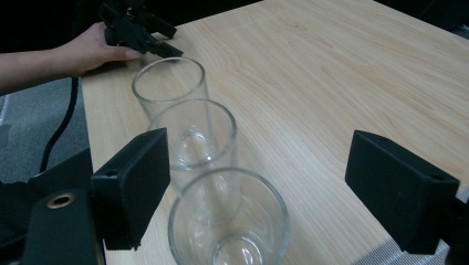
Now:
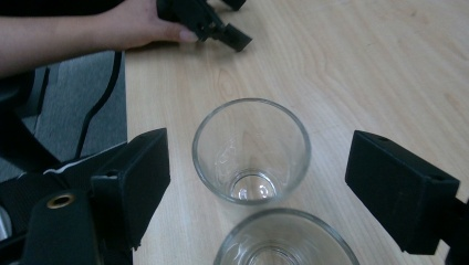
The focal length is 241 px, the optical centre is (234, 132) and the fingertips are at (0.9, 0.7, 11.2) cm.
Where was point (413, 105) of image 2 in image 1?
[301, 77]
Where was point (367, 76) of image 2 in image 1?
[270, 65]
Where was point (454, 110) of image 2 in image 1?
[327, 76]
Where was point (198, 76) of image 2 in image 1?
[145, 83]
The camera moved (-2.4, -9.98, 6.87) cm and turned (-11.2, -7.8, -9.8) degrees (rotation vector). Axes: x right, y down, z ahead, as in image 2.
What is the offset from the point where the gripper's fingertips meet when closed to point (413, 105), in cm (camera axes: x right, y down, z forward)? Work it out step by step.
In image 1: (301, 77)
Lens distortion: small
Corrected for the turn = (301, 77) rotated by (11.2, 7.8, 9.8) degrees = (358, 37)
Shift in y = 37 − 105 = -68 px
Pixels from centre = 37 − 132 = -95 px
Depth = (focal length × move down − pixels from centre × move ahead) ÷ shift = (241 × (-9.98) − (-95) × 6.87) ÷ (-68) = (-2405.18 − (-652.65)) ÷ (-68) = -1752.53 ÷ (-68) = 25.8 cm
Right of the camera ≈ 19.3 cm
Down from the camera ≈ -2.9 cm
From the fingertips = (right, down, depth) − fingertips = (19.3, -2.9, 25.8) − (0.9, 0.7, 11.2) = (18.4, -3.6, 14.6) cm
Would closing now pinch that exact spot? no
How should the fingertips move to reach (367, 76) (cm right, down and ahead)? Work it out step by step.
In image 1: (270, 65)
Lens distortion: small
Corrected for the turn = (270, 65) rotated by (11.2, 7.8, 9.8) degrees = (325, 19)
Shift in y = 19 − 76 = -57 px
Pixels from centre = 19 − 132 = -113 px
Depth = (focal length × move down − pixels from centre × move ahead) ÷ shift = (241 × (-9.98) − (-113) × 6.87) ÷ (-57) = (-2405.18 − (-776.31)) ÷ (-57) = -1628.87 ÷ (-57) = 28.6 cm
Right of the camera ≈ 16.0 cm
Down from the camera ≈ -6.7 cm
From the fingertips = (right, down, depth) − fingertips = (16.0, -6.7, 28.6) − (0.9, 0.7, 11.2) = (15.1, -7.4, 17.4) cm
Would closing now pinch that exact spot? no
